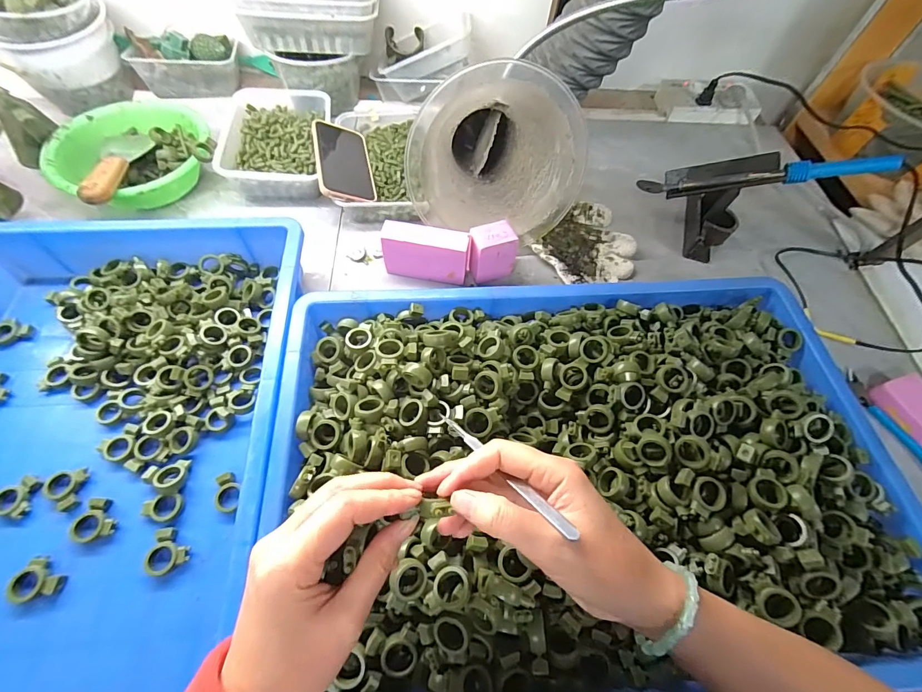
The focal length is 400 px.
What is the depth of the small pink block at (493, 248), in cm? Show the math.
Opposite edges: (493, 222), (493, 281)
True size across the line of sight: about 7.7 cm
Apparent size = 281 - 222 = 59 px
Depth = focal length * true size / apparent size = 400 * 7.7 / 59 = 52.2 cm
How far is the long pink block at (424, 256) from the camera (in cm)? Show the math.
Opposite edges: (381, 245), (469, 259)
True size across the line of sight: about 11.6 cm
Apparent size = sqrt((469 - 381)^2 + (259 - 245)^2) = 89 px
Depth = focal length * true size / apparent size = 400 * 11.6 / 89 = 52.1 cm
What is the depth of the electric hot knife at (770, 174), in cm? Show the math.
Opposite edges: (638, 187), (902, 156)
True size across the line of sight: about 36.2 cm
Apparent size = sqrt((902 - 638)^2 + (187 - 156)^2) = 266 px
Depth = focal length * true size / apparent size = 400 * 36.2 / 266 = 54.4 cm
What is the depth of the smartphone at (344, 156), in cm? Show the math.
Opposite edges: (332, 123), (344, 201)
True size across the line of sight: about 11.5 cm
Apparent size = sqrt((344 - 332)^2 + (201 - 123)^2) = 79 px
Depth = focal length * true size / apparent size = 400 * 11.5 / 79 = 58.2 cm
